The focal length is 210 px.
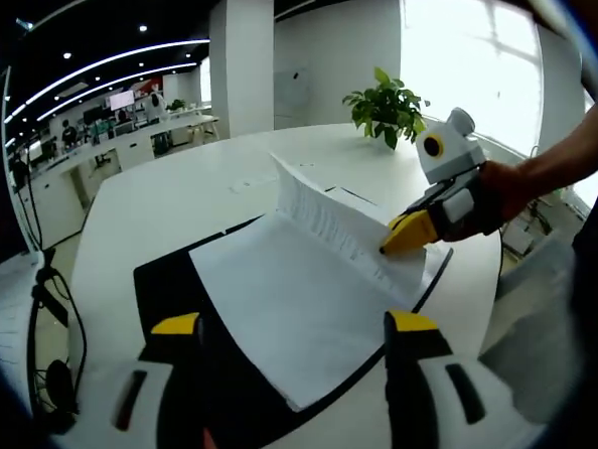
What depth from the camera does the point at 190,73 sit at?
16.382ft

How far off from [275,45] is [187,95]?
13.896 feet

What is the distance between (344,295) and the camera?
0.259 metres

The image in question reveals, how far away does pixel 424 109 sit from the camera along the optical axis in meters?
1.839

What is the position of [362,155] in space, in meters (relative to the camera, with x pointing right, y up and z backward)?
(0.249, 0.267, -0.768)

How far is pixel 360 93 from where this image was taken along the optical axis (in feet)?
2.757

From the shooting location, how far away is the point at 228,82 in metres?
2.140

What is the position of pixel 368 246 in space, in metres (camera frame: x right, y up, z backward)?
(0.066, -0.020, -0.192)

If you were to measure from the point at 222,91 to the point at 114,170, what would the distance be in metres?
1.766

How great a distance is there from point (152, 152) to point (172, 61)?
18.441 feet

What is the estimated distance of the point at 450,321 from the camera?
0.215m

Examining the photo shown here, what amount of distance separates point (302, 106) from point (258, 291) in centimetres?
336.5

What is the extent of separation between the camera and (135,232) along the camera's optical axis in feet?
1.180

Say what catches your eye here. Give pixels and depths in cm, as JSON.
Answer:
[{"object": "potted plant", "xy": [388, 110], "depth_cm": 74.4}, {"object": "blank sheet", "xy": [302, 311], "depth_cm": 24.2}]

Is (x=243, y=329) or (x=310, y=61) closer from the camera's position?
(x=243, y=329)

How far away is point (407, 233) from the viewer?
6.32 inches

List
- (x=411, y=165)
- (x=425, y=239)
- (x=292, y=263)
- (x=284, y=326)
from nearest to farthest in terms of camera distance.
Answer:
(x=425, y=239) < (x=284, y=326) < (x=292, y=263) < (x=411, y=165)

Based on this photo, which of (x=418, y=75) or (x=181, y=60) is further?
(x=181, y=60)
